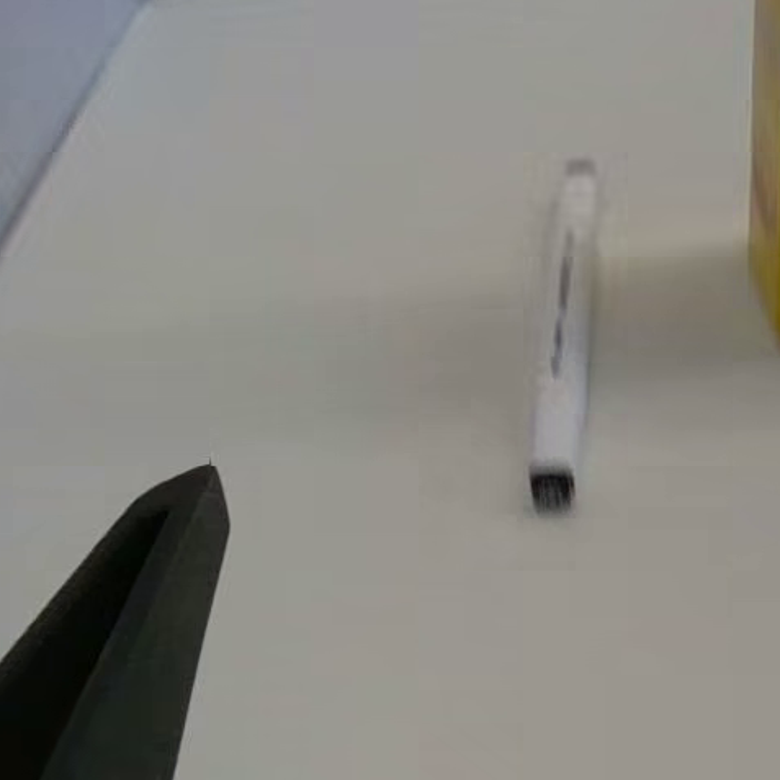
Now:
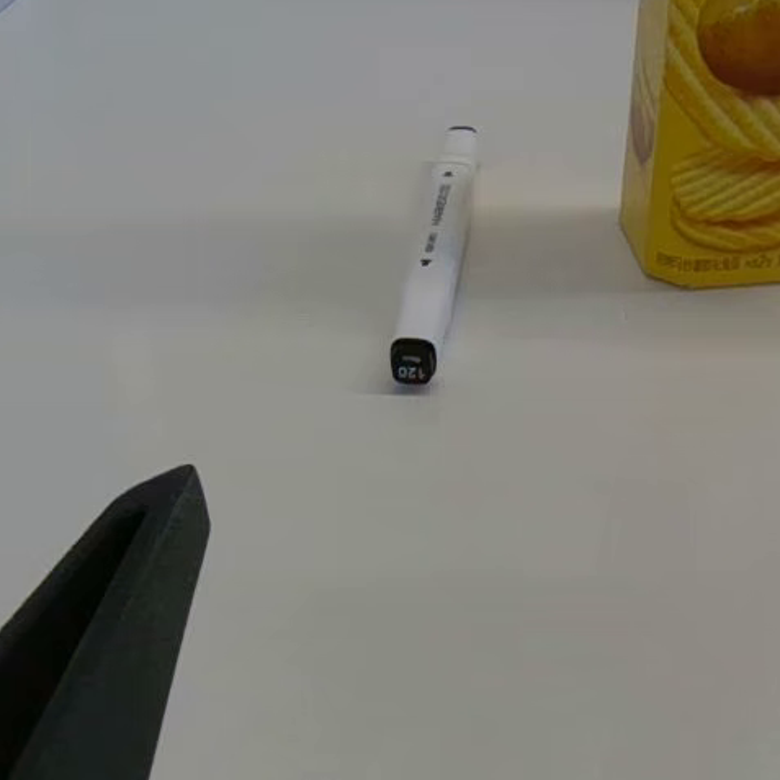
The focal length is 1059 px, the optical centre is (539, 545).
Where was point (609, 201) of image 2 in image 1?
[737, 240]
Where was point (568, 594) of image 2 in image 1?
[719, 751]
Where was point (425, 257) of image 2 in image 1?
[554, 355]
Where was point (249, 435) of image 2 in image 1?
[411, 579]
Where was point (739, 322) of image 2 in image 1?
out of view
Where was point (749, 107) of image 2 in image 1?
out of view
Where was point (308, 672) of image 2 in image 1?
out of view
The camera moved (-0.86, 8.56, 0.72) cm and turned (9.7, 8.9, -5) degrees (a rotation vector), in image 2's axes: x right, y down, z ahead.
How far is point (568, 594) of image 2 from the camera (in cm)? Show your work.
In image 1: (719, 751)
Lens distortion: small
Corrected for the turn = (719, 751) rotated by (-9.7, -8.9, 5) degrees = (530, 950)
Parallax in y = 950 - 594 = 356 px
Pixels from centre = 950 - 545 = 405 px
Depth = (focal length * move down - pixels from centre * move ahead) / parallax = (1059 * 8.56 - 405 * 0.72) / 356 = (9065.04 - 291.6) / 356 = 8773.44 / 356 = 24.6 cm
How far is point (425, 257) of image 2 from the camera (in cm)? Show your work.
In image 1: (554, 355)
Lens distortion: small
Corrected for the turn = (554, 355) rotated by (-9.7, -8.9, 5) degrees = (398, 530)
Parallax in y = 530 - 257 = 273 px
Pixels from centre = 530 - 545 = -15 px
Depth = (focal length * move down - pixels from centre * move ahead) / parallax = (1059 * 8.56 - (-15) * 0.72) / 273 = (9065.04 - (-10.8)) / 273 = 9075.84 / 273 = 33.2 cm
